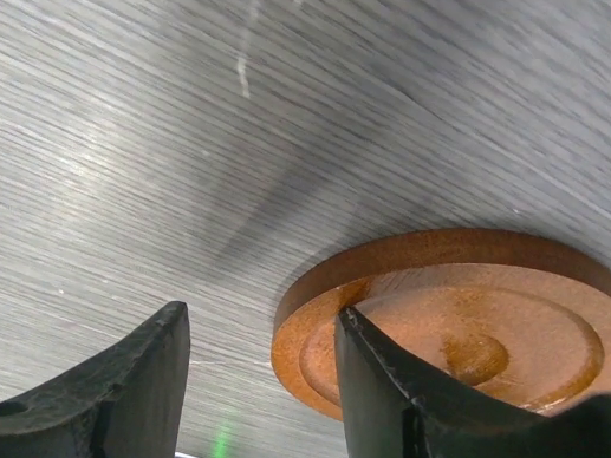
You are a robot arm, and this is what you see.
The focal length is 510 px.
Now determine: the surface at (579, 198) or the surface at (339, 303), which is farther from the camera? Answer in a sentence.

The surface at (339, 303) is the more distant one.

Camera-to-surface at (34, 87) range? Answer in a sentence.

Its depth is about 11 centimeters.

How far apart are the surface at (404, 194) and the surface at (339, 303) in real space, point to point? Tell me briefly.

About 4 centimeters.

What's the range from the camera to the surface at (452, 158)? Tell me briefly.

12 centimeters or so.

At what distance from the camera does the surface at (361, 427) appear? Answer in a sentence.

The depth is 10 centimeters.

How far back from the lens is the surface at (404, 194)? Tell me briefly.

Approximately 12 centimeters.

